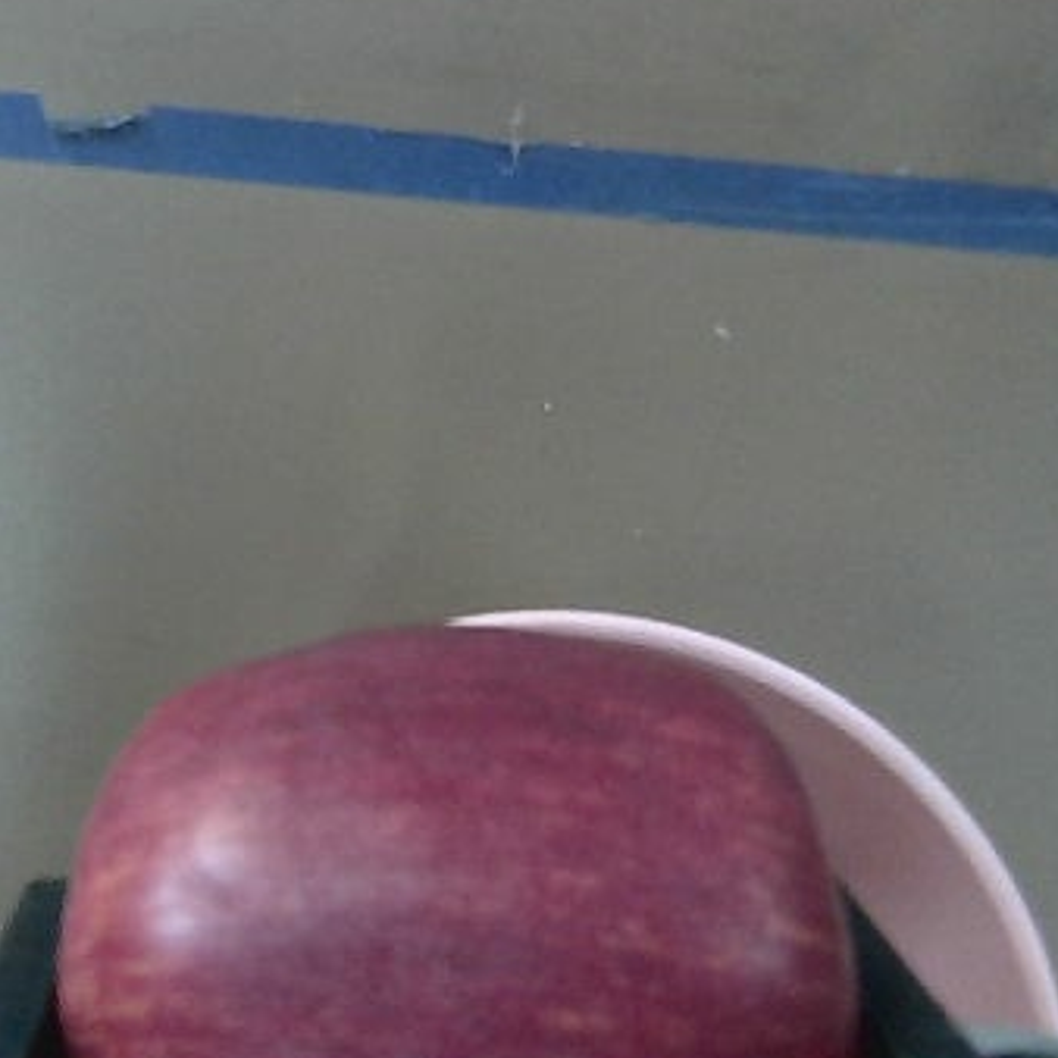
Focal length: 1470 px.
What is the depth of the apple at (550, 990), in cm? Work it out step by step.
Physical span ≈ 6.6 cm
Endpoints: (61, 990), (852, 990)
Span in pixels = 852 - 61 = 791 px
Depth = focal length × physical span / span in pixels = 1470 × 6.6 / 791 = 12.3 cm
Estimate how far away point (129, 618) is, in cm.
22.8
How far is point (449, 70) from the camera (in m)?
0.219
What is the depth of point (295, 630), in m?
0.227
